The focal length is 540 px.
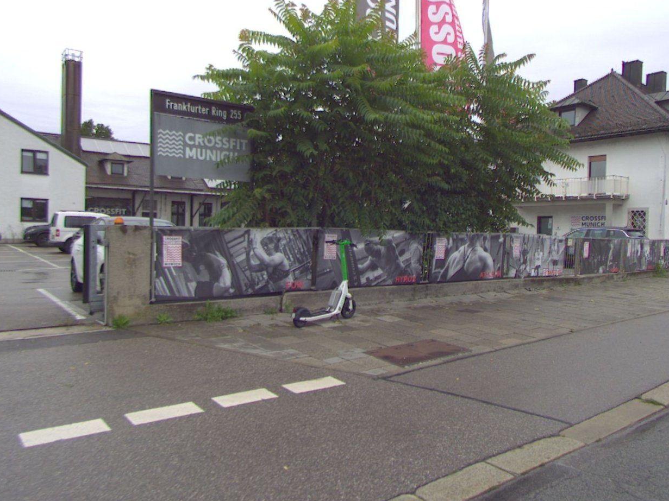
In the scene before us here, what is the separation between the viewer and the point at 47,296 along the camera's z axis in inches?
381

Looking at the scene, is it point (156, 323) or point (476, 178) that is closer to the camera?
point (156, 323)

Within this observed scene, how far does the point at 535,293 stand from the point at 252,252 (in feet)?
22.2

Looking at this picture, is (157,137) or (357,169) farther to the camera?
(357,169)

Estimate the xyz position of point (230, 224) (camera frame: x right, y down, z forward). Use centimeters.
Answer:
(-147, -35, 762)

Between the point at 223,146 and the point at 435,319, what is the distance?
4.01m

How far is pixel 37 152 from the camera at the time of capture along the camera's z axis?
31.9 meters

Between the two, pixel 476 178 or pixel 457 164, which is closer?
pixel 457 164

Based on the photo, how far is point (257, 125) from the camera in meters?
8.27

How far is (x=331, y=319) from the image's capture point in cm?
791

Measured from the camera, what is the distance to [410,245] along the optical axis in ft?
32.7

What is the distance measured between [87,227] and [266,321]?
261cm

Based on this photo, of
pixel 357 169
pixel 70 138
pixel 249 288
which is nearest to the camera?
pixel 249 288

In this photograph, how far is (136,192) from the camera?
44508 millimetres

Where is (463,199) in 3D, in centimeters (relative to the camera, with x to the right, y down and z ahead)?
(258, -98, 1075)

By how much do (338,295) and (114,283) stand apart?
9.93 ft

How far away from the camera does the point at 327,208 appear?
8891 millimetres

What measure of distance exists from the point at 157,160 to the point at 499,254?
24.7ft

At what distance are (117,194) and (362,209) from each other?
39046mm

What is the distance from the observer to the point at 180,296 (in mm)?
7406

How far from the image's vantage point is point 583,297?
37.0 ft

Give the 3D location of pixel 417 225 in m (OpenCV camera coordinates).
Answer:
(1.52, -0.44, 9.96)

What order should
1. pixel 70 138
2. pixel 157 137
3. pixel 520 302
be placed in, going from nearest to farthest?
1. pixel 157 137
2. pixel 520 302
3. pixel 70 138
